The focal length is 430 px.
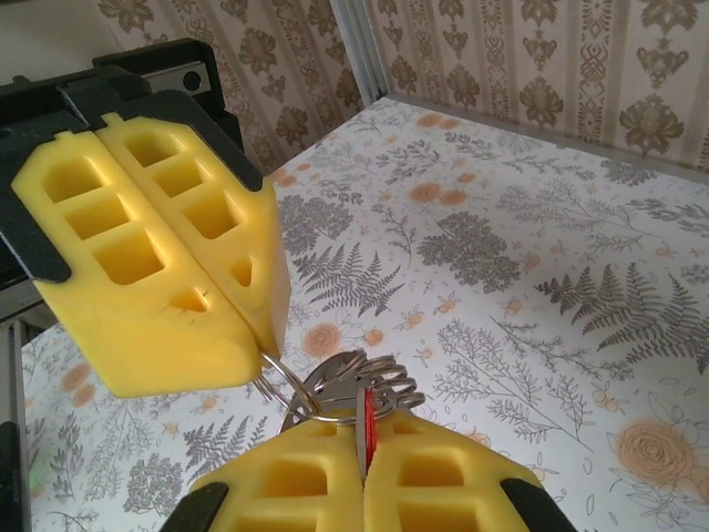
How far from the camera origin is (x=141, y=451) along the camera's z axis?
426 millimetres

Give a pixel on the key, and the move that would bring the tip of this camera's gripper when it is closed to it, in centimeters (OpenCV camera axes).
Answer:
(367, 423), offset (0.1, -0.7, -1.4)

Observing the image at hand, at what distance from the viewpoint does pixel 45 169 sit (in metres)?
0.09

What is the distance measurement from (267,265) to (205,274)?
1.2 centimetres

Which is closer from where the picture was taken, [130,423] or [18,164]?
[18,164]

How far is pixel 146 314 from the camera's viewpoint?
0.08m

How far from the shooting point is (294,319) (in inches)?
19.02

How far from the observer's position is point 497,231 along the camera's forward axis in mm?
476

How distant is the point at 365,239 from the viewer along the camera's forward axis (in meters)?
0.54

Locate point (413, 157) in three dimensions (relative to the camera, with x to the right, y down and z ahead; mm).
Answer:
(81, -155, 625)

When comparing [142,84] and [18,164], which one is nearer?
[18,164]

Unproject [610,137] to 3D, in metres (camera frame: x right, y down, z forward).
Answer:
(0.314, -0.158, 0.530)

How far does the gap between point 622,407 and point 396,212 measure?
1.077ft

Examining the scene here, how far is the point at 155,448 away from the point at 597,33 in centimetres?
63.4

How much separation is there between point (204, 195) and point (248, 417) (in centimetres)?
36.4

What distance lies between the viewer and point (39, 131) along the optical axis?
10.0cm

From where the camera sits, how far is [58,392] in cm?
52.5

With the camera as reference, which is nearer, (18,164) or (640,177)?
(18,164)

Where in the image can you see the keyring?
(332, 388)
